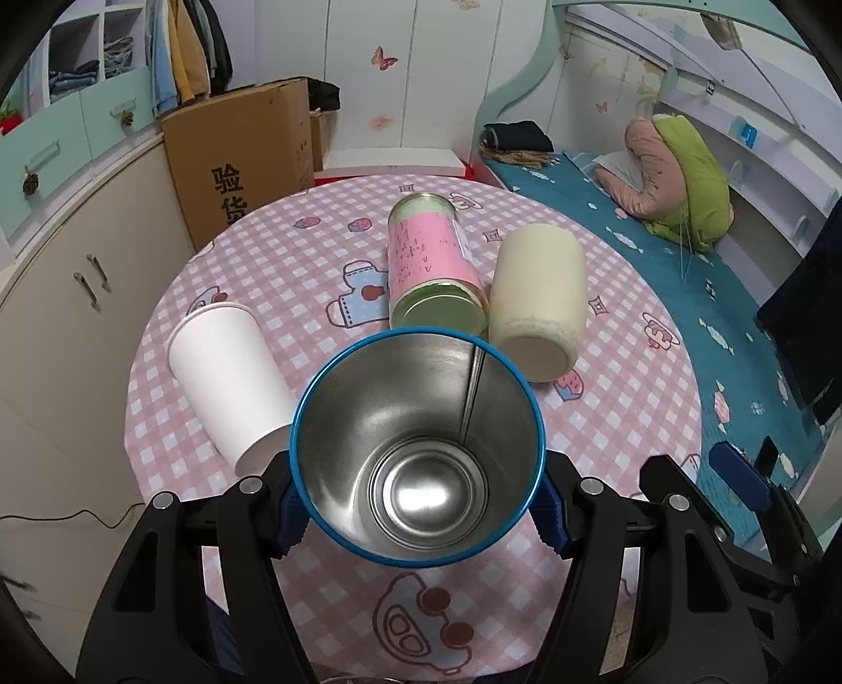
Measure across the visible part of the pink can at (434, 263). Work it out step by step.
Actual size ≈ 5.9 cm
Endpoints: (388, 264), (472, 263)
Size in the image = √((472 − 388)² + (264 − 263)²) = 84 px
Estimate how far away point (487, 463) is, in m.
0.118
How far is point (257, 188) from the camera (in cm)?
85.2
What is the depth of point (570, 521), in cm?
6.4
